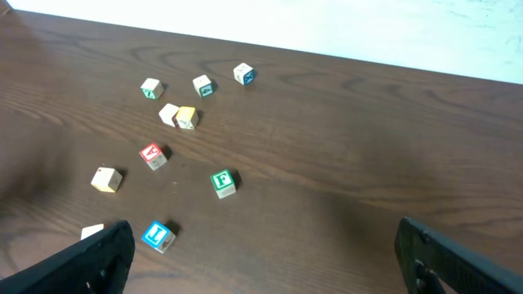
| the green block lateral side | Left |
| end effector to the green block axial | 0.279 m |
